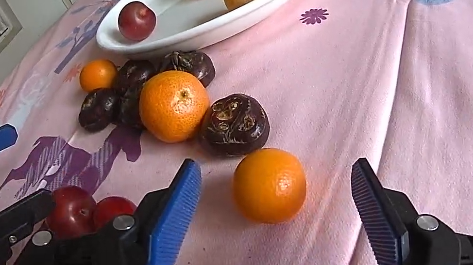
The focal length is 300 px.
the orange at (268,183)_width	3 centimetres
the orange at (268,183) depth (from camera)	13 centimetres
